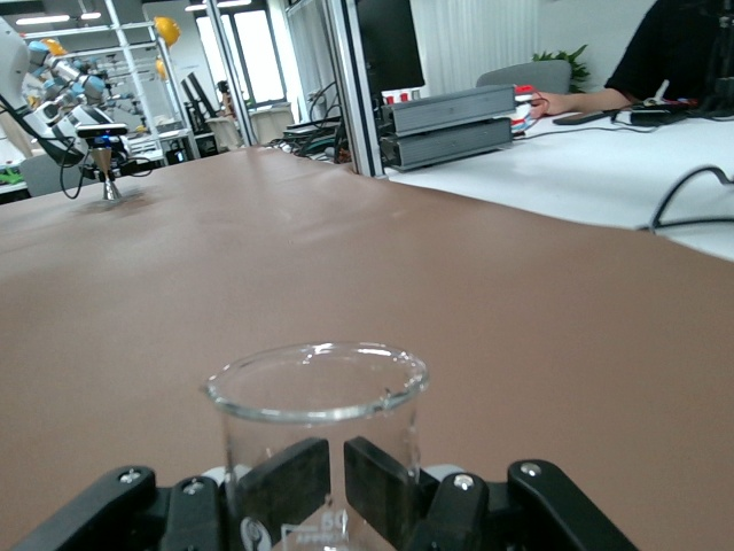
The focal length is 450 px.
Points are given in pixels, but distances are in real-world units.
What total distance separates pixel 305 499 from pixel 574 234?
1.289ft

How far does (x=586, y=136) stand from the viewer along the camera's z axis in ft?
2.898

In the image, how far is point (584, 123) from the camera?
103.3cm

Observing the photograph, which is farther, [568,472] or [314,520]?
[568,472]

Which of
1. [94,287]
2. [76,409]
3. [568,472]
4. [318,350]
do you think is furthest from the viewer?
[94,287]

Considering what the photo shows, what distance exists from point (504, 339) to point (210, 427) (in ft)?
0.613

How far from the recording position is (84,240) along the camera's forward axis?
2.491 ft

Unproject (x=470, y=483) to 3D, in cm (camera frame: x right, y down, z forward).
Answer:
(2.5, 5.1, 10.9)

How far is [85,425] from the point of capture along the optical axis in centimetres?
27.8

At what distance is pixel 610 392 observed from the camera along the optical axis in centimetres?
22.6

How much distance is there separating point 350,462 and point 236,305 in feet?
1.087

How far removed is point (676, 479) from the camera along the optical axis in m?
0.176

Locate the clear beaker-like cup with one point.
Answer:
(315, 385)

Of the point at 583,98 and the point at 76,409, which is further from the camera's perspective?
the point at 583,98

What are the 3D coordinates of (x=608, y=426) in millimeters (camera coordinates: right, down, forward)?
(112, 70, 206)

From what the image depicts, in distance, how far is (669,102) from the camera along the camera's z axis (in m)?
0.952

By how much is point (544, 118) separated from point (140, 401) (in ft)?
3.929

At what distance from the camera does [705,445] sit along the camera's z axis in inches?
7.39
